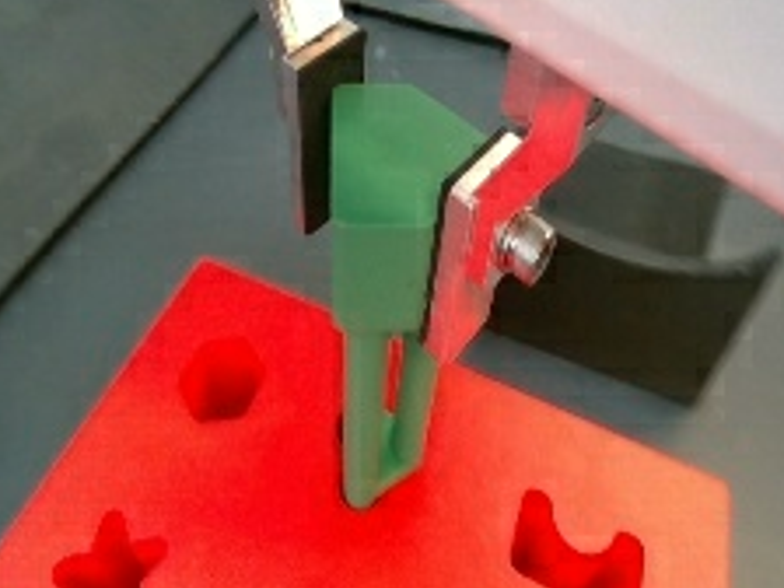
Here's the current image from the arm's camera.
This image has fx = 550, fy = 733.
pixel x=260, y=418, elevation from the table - 4.9 cm
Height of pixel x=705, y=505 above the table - 4.8 cm
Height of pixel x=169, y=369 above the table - 4.9 cm
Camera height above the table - 22.4 cm
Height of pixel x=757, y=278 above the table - 6.5 cm
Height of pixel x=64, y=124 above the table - 3.1 cm
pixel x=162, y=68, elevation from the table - 2.0 cm
